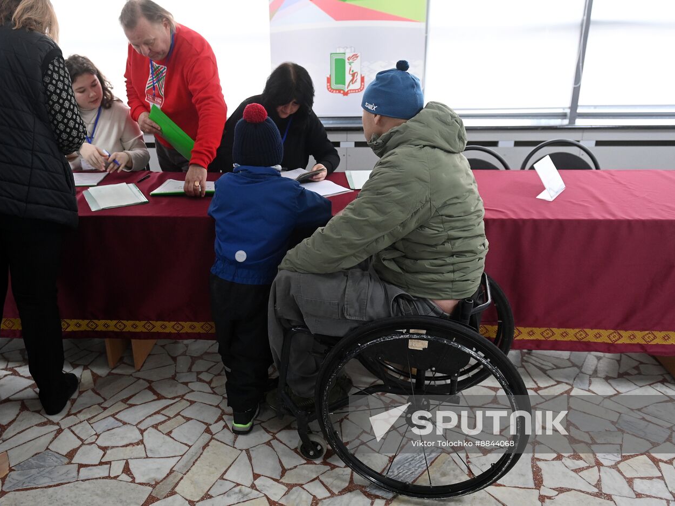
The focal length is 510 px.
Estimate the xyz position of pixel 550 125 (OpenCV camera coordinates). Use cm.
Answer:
(141, -84, 343)

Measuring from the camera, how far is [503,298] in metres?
1.66

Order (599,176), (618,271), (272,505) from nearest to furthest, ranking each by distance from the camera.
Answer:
(272,505), (618,271), (599,176)

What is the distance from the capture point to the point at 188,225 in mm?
1752

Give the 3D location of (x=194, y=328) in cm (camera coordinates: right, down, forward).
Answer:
(-55, 29, 193)

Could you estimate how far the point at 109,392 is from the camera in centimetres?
190

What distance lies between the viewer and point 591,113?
354 cm

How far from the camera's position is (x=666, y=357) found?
207 centimetres

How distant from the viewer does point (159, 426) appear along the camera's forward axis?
5.69 feet

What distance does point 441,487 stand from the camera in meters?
1.42

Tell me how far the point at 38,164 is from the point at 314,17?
7.49 feet

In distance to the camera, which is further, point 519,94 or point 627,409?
point 519,94

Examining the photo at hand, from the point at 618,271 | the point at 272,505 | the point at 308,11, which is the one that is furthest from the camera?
the point at 308,11

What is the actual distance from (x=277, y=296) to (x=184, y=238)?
535mm

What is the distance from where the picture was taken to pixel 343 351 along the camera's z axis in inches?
52.7

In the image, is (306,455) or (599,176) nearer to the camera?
(306,455)

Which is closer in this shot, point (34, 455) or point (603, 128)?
point (34, 455)

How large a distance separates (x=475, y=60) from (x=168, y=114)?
2.14 m

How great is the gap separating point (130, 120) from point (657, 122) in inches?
129

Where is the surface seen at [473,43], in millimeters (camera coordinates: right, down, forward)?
(887, -1369, 3367)

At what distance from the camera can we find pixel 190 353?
2167 millimetres

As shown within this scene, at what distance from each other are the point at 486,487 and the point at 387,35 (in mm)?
2727

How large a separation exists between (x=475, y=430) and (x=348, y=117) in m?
2.41
